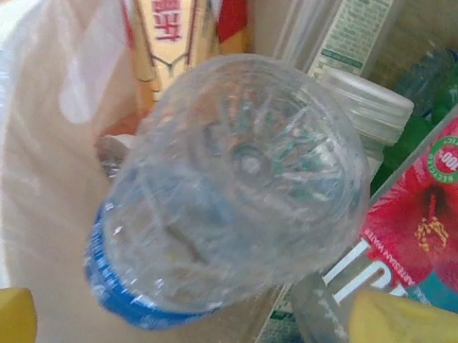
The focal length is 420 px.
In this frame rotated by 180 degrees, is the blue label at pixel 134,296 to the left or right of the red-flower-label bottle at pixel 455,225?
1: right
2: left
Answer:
1
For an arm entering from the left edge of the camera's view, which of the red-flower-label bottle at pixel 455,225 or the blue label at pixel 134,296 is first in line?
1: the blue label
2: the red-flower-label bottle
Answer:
1
